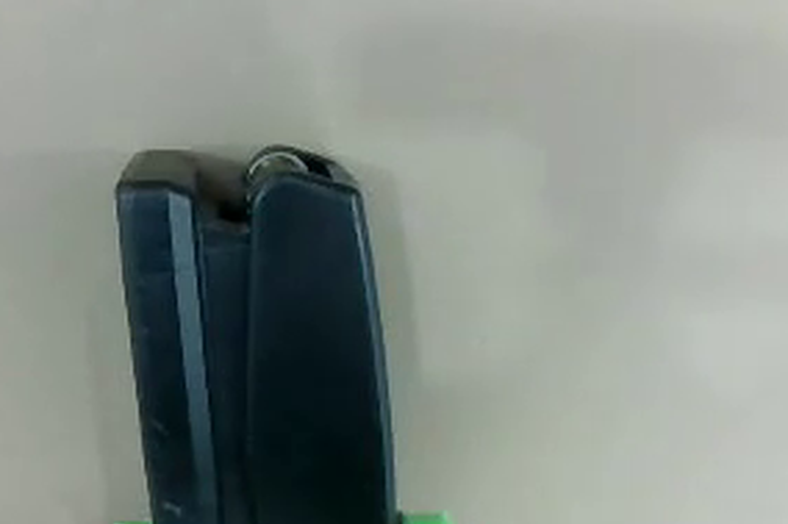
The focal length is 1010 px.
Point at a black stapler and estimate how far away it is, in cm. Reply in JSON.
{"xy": [264, 444], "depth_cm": 13.1}
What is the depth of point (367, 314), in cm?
12.8
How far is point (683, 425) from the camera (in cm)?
16.5
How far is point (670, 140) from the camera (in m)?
0.152
